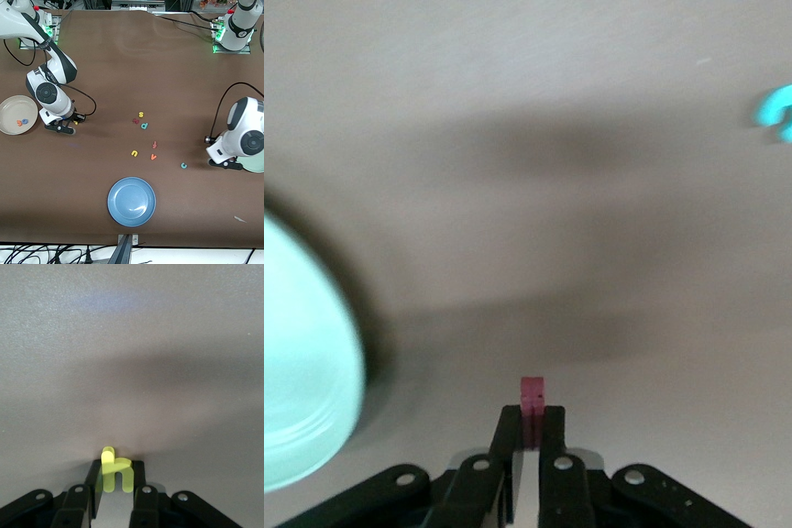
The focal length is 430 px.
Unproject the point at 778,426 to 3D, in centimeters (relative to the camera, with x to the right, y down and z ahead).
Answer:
(15.8, 10.2, 25.5)

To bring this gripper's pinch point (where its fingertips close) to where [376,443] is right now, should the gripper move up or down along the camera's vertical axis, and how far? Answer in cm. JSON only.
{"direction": "down", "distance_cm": 4.9}

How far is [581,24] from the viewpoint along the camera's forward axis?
179mm

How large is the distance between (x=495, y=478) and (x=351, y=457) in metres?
0.209

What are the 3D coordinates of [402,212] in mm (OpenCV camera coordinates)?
(-62, -25, 215)

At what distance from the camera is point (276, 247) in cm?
21.6

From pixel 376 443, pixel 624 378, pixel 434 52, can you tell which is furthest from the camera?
pixel 376 443

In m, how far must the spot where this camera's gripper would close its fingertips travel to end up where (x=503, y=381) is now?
0.089

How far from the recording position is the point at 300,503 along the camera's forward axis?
0.298 metres

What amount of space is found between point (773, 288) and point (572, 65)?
0.507 feet

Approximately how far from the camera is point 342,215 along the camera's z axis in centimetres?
21.7

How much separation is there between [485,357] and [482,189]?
9.7 centimetres

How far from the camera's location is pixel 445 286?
0.229 meters

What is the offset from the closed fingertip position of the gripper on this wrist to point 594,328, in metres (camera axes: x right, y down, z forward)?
(0.035, -0.028, 0.071)

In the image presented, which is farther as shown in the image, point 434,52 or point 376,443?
point 376,443

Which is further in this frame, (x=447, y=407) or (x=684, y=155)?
(x=447, y=407)

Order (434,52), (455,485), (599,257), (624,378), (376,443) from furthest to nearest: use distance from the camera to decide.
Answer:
(376,443), (624,378), (599,257), (434,52), (455,485)

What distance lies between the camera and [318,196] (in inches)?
8.40

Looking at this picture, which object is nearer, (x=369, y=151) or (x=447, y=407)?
(x=369, y=151)

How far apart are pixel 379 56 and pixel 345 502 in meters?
0.170

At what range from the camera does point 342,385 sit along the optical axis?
23.6 centimetres

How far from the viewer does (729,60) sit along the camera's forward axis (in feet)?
0.590

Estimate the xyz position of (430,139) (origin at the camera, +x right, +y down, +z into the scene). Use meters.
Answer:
(-0.045, -0.057, 0.201)

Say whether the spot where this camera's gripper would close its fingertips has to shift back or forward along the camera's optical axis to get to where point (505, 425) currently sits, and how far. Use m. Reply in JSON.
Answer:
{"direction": "back", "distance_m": 0.020}

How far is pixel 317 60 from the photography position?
0.626ft

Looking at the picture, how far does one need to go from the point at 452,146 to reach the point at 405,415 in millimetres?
164

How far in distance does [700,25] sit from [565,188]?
9.0 centimetres
